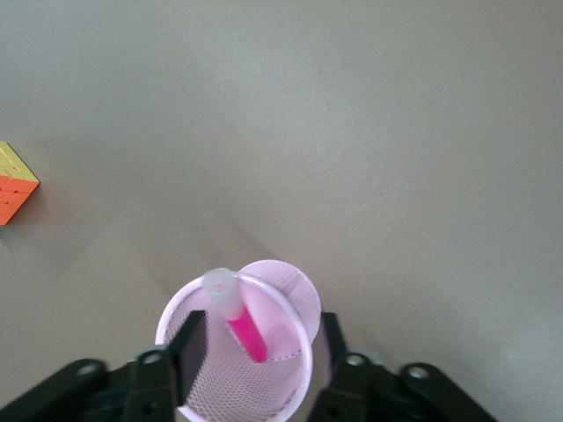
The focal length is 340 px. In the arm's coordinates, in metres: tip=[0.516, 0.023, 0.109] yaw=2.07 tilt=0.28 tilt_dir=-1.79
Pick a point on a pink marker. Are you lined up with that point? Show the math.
Pink marker: pixel (220, 283)
Spot straight below the gripper: (300, 304)
Offset right in the image ≈ -0.023 m
Offset up in the image ≈ 0.029 m
Image right, in the arm's axes = (cos(yaw), sin(yaw)) = (cos(2.07), sin(2.07)) = (-0.479, 0.878)
Image up, in the arm's axes = (-sin(yaw), cos(yaw)) = (-0.878, -0.479)
Move = offset right × image right + offset up × image up = -0.023 × (-0.479, 0.878) + 0.029 × (-0.878, -0.479) = (-0.014, -0.034) m
Goal = tip + move = (0.516, 0.023) + (-0.014, -0.034) = (0.502, -0.011) m
Length of the move = √((-0.014)² + (-0.034)²) = 0.037 m
Lined up (within 0.02 m)? 0.037 ≥ 0.02, so no
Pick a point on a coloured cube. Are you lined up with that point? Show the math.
Coloured cube: pixel (18, 182)
Spot straight below the gripper: (300, 304)
Offset right in the image ≈ -0.253 m
Offset up in the image ≈ 0.108 m
Image right, in the arm's axes = (cos(yaw), sin(yaw)) = (cos(2.07), sin(2.07)) = (-0.479, 0.878)
Image up, in the arm's axes = (-sin(yaw), cos(yaw)) = (-0.878, -0.479)
Move = offset right × image right + offset up × image up = -0.253 × (-0.479, 0.878) + 0.108 × (-0.878, -0.479) = (0.026, -0.274) m
Goal = tip + move = (0.516, 0.023) + (0.026, -0.274) = (0.542, -0.251) m
Length of the move = √(0.026² + (-0.274)²) = 0.275 m
Lined up (within 0.02 m)? 0.275 ≥ 0.02, so no
